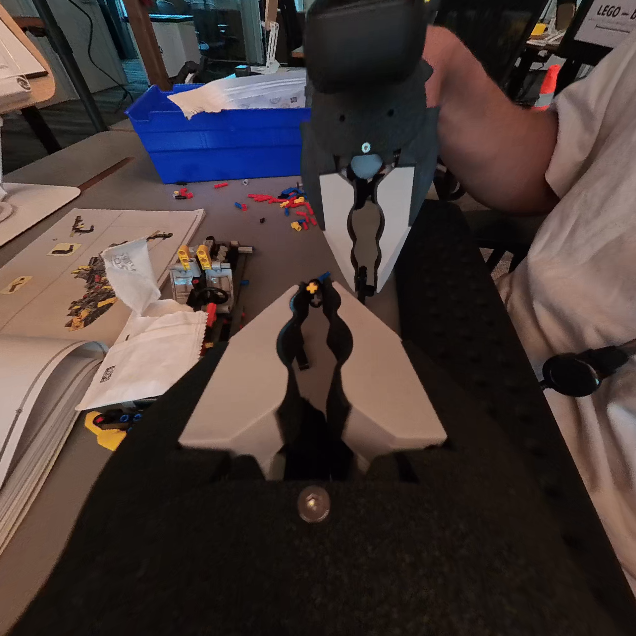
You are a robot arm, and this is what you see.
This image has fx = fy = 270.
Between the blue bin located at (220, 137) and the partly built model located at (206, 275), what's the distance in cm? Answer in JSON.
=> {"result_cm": 29.7}
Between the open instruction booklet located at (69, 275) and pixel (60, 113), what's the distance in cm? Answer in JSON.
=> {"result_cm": 452.6}
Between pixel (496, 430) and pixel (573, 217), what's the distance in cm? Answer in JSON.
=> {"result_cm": 28.4}
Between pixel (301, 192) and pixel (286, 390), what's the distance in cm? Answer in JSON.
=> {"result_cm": 42.3}
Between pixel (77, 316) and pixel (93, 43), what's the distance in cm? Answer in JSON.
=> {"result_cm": 592.6}
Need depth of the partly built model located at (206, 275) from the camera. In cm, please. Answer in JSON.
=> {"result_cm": 25.0}
